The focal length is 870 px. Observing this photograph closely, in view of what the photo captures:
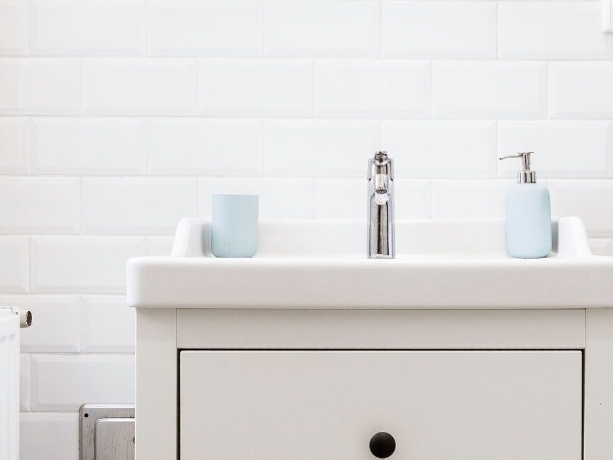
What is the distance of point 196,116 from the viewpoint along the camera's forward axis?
1448mm

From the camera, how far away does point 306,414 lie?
1.04 metres

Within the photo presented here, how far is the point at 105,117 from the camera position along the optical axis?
1460 millimetres

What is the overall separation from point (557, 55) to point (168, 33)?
25.4 inches

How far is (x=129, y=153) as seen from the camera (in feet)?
4.78

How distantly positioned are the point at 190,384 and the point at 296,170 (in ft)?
1.63

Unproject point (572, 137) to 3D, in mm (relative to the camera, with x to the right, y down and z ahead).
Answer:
(441, -154, 1406)

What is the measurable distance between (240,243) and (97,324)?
319 millimetres

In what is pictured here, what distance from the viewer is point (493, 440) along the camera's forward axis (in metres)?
1.02

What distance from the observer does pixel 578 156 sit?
4.61ft

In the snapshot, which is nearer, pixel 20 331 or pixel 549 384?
pixel 549 384

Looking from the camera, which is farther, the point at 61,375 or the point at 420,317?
the point at 61,375

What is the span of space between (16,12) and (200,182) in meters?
0.41

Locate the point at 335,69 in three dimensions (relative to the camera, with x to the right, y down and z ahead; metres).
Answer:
(0.05, -0.27, 1.43)

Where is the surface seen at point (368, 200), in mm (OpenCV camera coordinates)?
(97, -45, 1325)

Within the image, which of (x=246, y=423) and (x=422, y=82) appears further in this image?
(x=422, y=82)

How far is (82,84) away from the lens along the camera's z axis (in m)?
1.46

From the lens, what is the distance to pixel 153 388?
105 cm

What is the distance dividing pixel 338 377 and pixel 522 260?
0.89ft

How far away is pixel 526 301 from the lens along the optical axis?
3.30ft

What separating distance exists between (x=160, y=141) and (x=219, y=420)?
0.57 meters
